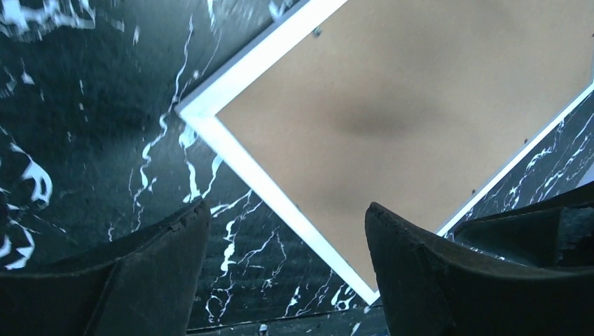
How far are the tips of the gripper jaws from the brown backing board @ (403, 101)? -> approximately 17.2cm
